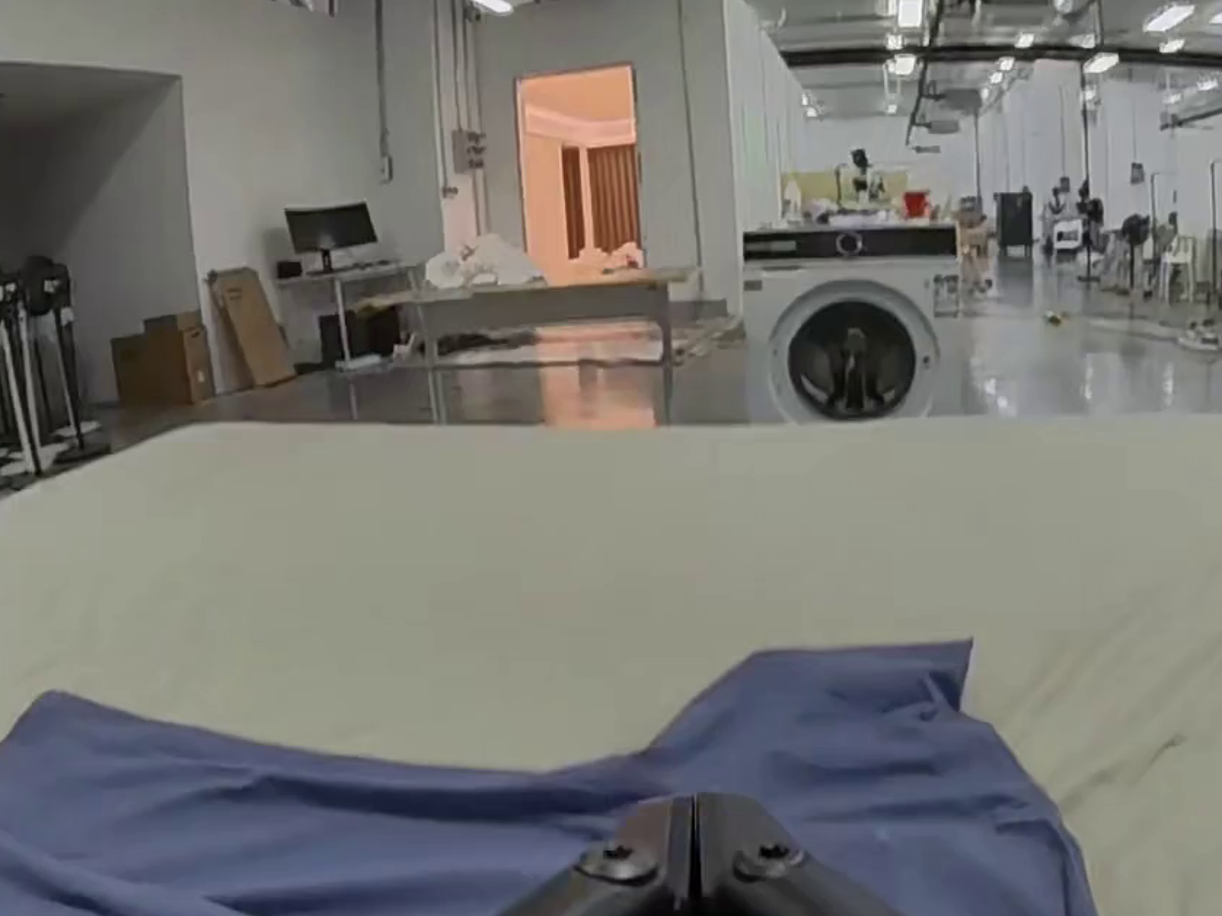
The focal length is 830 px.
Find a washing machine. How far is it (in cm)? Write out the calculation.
Location: (839, 299)
Opposite edges: (744, 322), (932, 322)
Span in the image = 932 - 744 = 188 px
Physical span ≈ 51.5 cm
Depth = focal length × physical span / span in the image = 830 × 51.5 / 188 = 227.4 cm
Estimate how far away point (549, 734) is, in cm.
47.8
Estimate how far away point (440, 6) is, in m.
6.41
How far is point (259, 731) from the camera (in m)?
0.47
